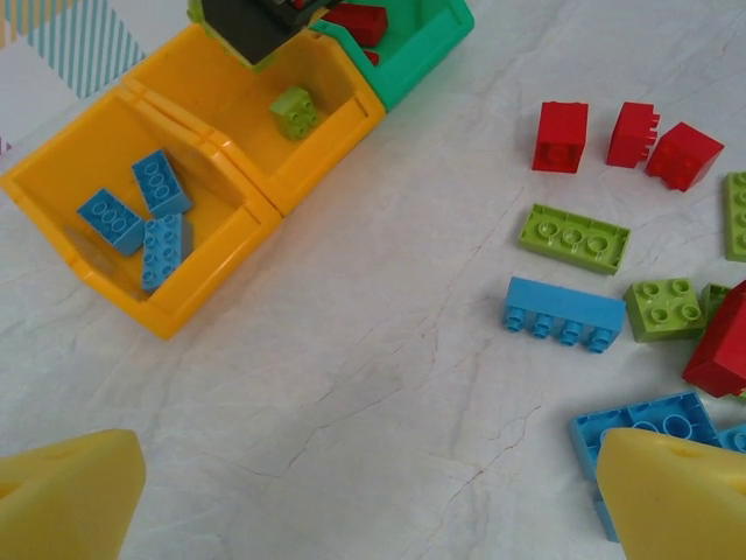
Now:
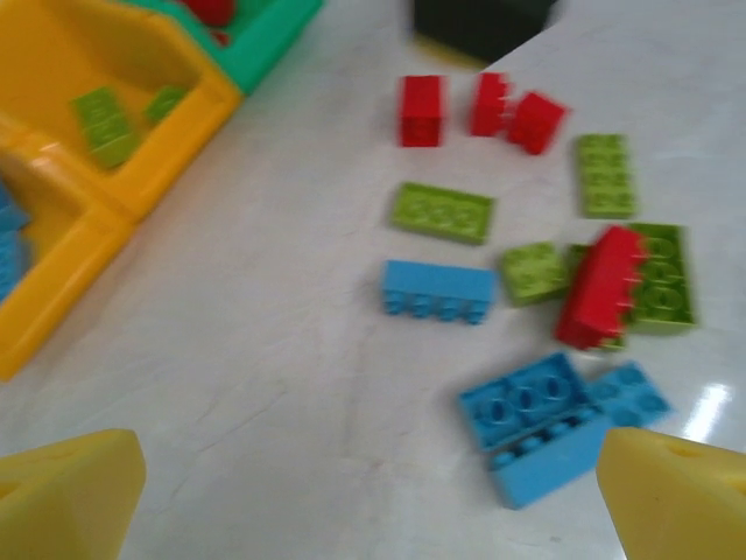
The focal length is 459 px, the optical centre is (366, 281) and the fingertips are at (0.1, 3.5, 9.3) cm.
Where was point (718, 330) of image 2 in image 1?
out of view
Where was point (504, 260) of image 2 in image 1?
[635, 292]
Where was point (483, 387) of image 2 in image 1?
[599, 415]
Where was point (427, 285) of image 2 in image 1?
[550, 306]
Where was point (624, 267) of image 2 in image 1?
out of view
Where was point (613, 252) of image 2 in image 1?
out of view
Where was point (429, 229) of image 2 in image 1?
[557, 252]
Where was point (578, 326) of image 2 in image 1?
[712, 370]
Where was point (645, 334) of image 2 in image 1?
out of view
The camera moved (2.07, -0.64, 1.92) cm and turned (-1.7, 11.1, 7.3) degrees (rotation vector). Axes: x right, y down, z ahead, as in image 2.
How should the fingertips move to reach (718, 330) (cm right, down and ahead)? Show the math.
In image 1: out of view, so can't triangulate
Estimated depth: about 26.3 cm
Right of the camera: about 20.5 cm
Down from the camera: about 2.9 cm
Offset = (right, down, depth) - fingertips = (20.5, 2.9, 26.3) - (0.1, 3.5, 9.3) = (20.4, -0.6, 17.0) cm
Would closing now pinch that exact spot? no
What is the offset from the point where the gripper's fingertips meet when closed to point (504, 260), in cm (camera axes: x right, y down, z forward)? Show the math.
In image 1: (635, 292)
Lens distortion: small, but the shift is too small to rely on once the turn is undone
Estimated depth: about 27.7 cm
Right of the camera = (x - centre x) * depth / focal length = (504 - 366) * 27.7 / 459 = 8.3 cm
Down from the camera = (y - centre y) * depth / focal length = (260 - 281) * 27.7 / 459 = -1.3 cm
Offset = (right, down, depth) - fingertips = (8.3, -1.3, 27.7) - (0.1, 3.5, 9.3) = (8.2, -4.8, 18.4) cm
Would closing now pinch that exact spot? no
